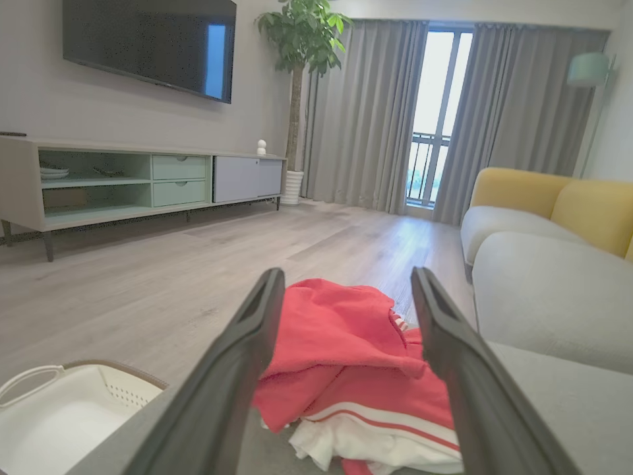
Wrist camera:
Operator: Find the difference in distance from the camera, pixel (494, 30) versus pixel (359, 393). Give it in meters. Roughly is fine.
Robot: 2.8 meters
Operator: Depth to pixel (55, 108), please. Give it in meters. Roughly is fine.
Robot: 1.7 meters
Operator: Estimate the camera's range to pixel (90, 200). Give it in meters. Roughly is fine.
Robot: 1.8 meters
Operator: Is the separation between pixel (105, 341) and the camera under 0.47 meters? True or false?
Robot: False
